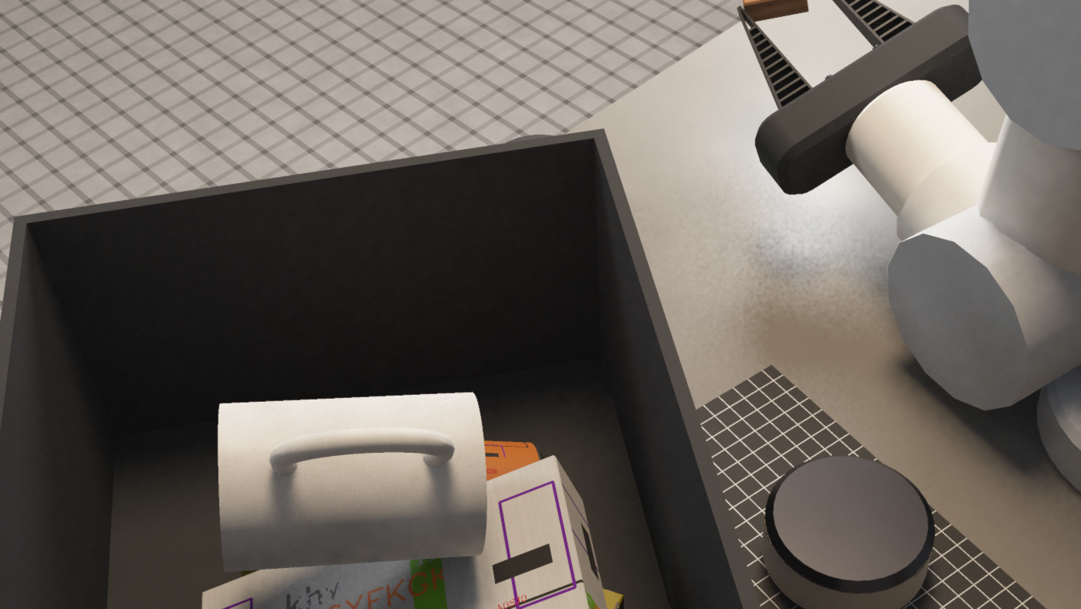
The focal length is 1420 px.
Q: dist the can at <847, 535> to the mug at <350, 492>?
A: My estimate is 263 mm.
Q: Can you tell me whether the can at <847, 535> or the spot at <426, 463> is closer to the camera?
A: That's the spot at <426, 463>.
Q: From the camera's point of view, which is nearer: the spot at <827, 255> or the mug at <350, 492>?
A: The mug at <350, 492> is closer.
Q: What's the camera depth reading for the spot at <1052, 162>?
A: Estimated at 702 mm.
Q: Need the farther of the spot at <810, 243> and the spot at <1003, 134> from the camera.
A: The spot at <810, 243> is farther.
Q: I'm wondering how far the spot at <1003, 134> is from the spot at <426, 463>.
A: approx 353 mm
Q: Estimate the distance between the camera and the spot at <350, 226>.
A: Roughly 742 mm from the viewpoint.
